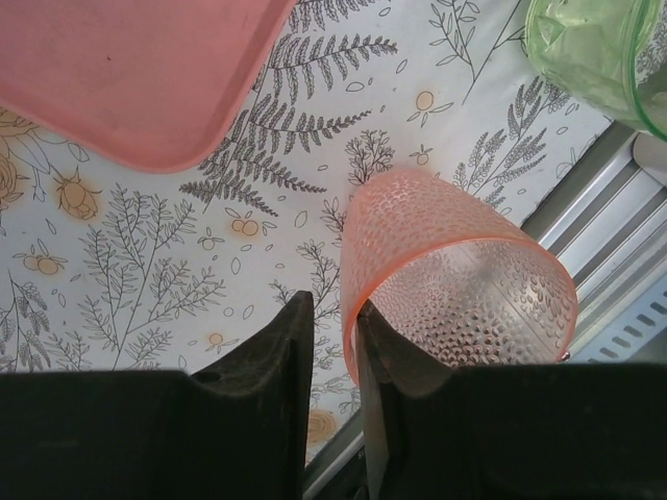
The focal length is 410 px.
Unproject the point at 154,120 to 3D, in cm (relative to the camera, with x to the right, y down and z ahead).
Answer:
(-7.8, -5.8, 18.0)

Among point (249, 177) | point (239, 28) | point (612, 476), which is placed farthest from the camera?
point (249, 177)

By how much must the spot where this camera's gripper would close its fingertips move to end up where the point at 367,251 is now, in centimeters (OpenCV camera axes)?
(1.2, -1.8, -0.6)

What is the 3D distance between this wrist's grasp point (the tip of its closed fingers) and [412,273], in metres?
0.07

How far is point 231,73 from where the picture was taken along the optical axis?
0.17 meters

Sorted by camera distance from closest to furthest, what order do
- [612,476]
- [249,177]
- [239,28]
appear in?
1. [612,476]
2. [239,28]
3. [249,177]

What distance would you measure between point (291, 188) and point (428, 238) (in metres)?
0.10

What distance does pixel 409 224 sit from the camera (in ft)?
0.46

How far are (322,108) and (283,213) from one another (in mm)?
55

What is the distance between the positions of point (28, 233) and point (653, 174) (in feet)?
1.06

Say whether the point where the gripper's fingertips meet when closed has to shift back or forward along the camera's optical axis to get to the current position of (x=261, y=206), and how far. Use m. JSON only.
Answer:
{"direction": "forward", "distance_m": 0.059}

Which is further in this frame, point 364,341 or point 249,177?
point 249,177

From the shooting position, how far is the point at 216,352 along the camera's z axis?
8.9 centimetres

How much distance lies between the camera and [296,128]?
190 mm

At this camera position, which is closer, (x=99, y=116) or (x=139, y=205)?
(x=99, y=116)

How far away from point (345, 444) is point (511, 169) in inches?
9.01

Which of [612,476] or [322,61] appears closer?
[612,476]

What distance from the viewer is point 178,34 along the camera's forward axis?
0.540ft

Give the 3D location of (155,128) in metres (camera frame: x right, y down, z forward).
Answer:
(-0.078, -0.055, 0.182)

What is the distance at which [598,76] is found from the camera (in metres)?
0.13

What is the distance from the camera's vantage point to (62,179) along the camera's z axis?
0.19 meters

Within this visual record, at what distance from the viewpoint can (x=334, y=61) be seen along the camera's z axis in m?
0.18

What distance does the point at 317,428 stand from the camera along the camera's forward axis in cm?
29.6

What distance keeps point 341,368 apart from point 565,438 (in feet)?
0.79

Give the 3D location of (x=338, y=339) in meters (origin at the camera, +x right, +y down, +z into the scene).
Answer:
(0.005, 0.055, 0.256)

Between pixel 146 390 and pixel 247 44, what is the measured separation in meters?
0.16

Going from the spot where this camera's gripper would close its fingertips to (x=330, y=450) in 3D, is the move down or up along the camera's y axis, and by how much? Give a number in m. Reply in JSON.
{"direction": "down", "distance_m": 0.135}
